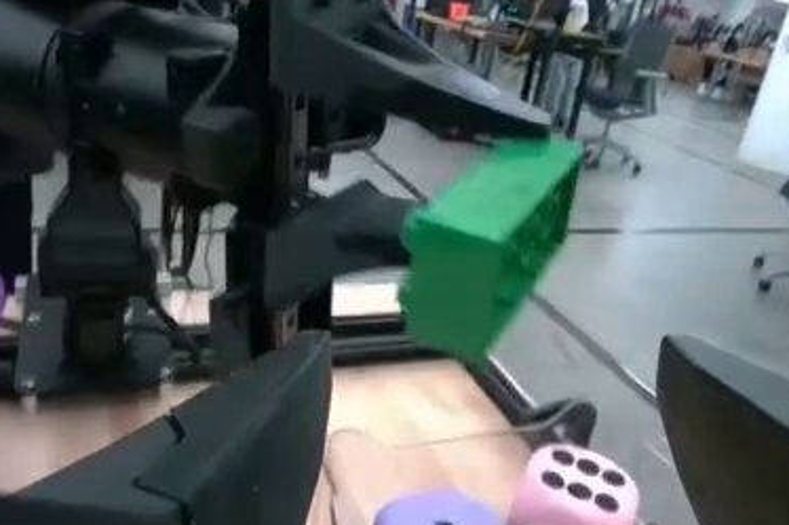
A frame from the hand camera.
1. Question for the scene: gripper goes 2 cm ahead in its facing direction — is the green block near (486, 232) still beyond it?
yes
